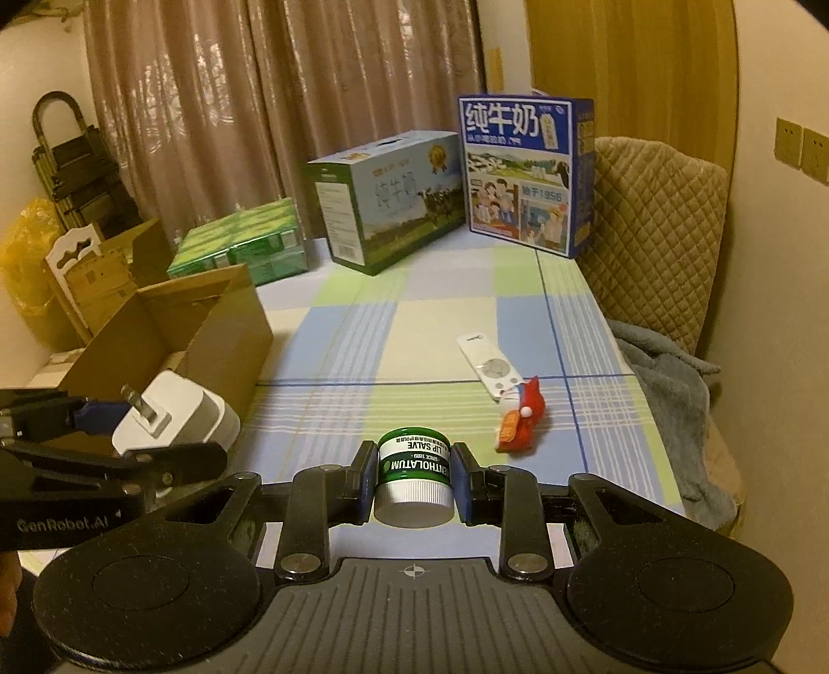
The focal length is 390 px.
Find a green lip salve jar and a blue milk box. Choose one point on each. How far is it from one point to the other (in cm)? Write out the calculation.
Green lip salve jar: pixel (413, 494), depth ~ 11.5 cm
Blue milk box: pixel (528, 148), depth ~ 54.9 cm
Difference across the image ~ 42.8 cm
Depth difference = 54.9 - 11.5 = 43.4 cm
Distance = sqrt(difference across the image**2 + depth difference**2) = sqrt(42.8**2 + 43.4**2) = 61.0 cm
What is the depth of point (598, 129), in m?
0.597
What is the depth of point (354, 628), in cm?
4.3
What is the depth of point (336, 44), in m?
1.134
